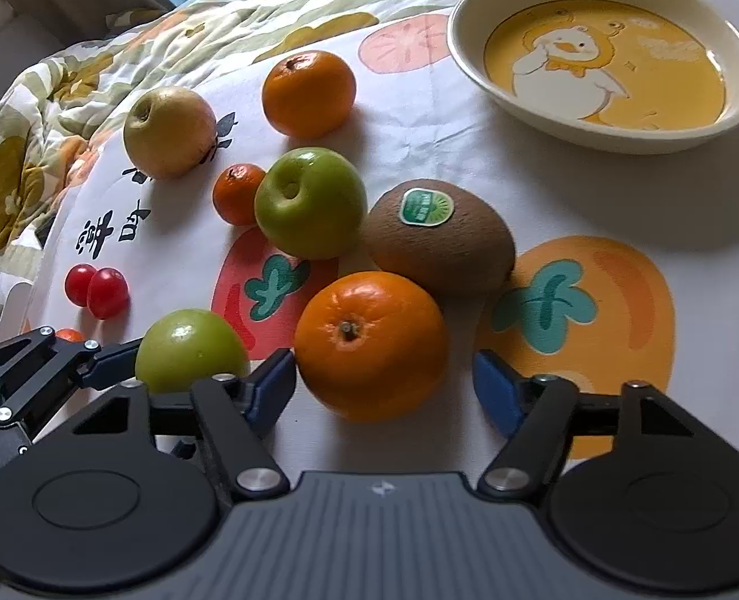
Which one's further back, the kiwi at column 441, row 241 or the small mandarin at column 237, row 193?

small mandarin

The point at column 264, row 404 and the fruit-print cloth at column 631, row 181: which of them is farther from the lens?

fruit-print cloth at column 631, row 181

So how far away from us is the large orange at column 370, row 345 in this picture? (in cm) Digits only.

13.5

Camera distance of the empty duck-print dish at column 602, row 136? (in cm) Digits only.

15.3

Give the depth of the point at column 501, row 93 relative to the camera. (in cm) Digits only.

17.6

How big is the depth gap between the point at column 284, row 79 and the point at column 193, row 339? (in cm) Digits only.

6.0

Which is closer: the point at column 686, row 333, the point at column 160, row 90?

point at column 686, row 333

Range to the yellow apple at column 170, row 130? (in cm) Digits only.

25.0

